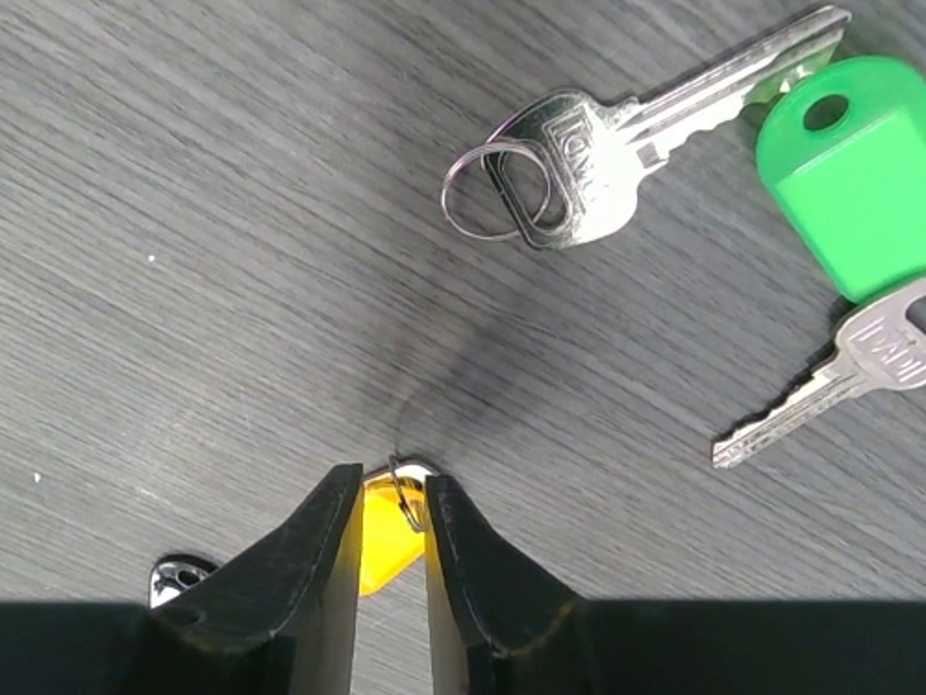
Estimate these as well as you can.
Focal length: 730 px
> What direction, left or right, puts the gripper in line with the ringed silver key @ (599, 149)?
right
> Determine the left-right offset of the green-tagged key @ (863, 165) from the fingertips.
right 7.0 centimetres
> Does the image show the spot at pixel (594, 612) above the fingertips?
no
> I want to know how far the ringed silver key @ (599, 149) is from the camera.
11.2 centimetres
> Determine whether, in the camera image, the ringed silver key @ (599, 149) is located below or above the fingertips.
above
